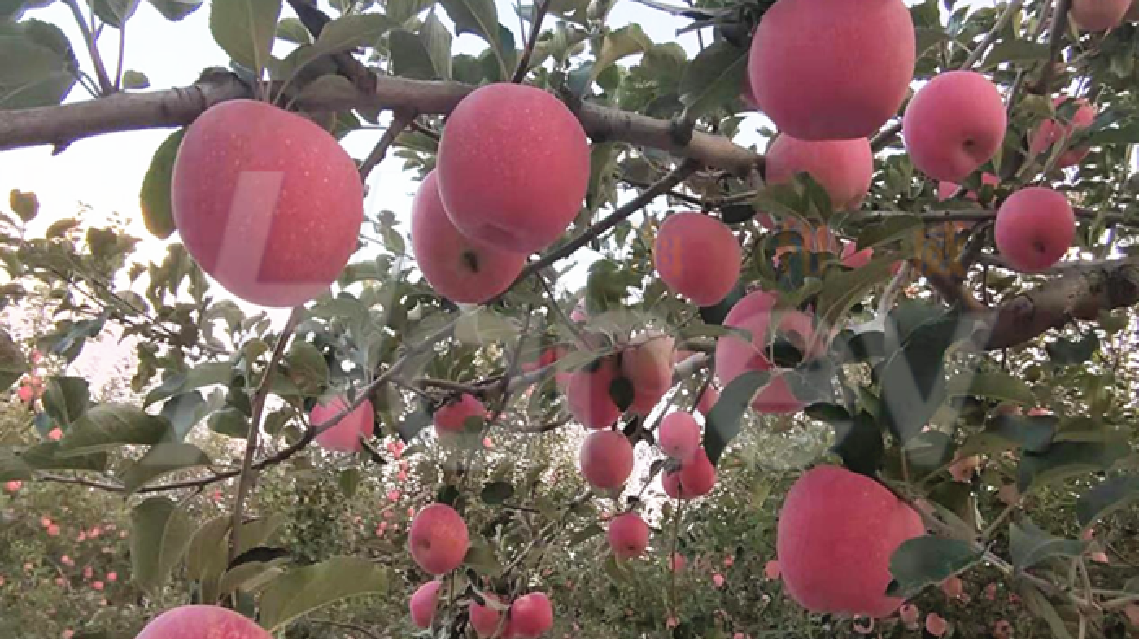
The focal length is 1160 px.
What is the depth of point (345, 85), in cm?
59.4
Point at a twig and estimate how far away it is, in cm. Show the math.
Position in the image: (256, 431)
Edges: (230, 558), (295, 308)
Size in pixels = sqrt((295 - 230)**2 + (558 - 308)**2) = 258 px
True size ~ 14.3 cm
Depth = focal length * true size / size in pixels = 1160 * 14.3 / 258 = 64.3 cm
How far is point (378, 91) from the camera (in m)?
0.602
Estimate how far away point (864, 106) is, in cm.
63.6
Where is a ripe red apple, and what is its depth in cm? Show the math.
Position in the image: (266, 202)
Edges: (209, 109), (322, 292)
Size in pixels = sqrt((322 - 209)**2 + (292 - 109)**2) = 215 px
True size ~ 10.3 cm
Depth = focal length * true size / size in pixels = 1160 * 10.3 / 215 = 55.6 cm
